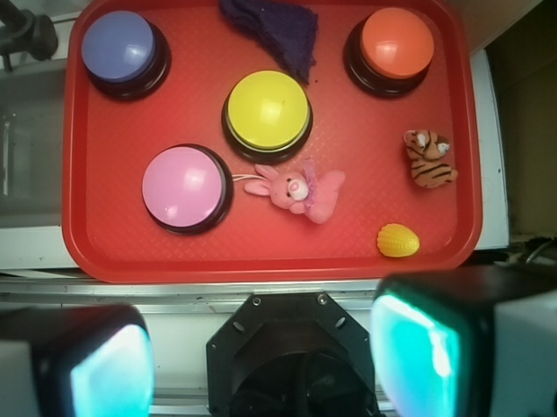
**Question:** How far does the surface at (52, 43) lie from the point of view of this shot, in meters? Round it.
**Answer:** Close to 0.29 meters.

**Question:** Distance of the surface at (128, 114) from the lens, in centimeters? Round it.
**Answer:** The surface at (128, 114) sits about 29 centimeters away.

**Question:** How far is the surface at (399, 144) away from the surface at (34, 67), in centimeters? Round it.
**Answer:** Roughly 40 centimeters in a straight line.

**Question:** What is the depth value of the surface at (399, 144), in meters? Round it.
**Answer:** 0.30 meters, roughly.

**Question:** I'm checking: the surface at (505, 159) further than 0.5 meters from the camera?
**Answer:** Nope

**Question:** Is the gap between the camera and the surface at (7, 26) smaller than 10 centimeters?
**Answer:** Nope

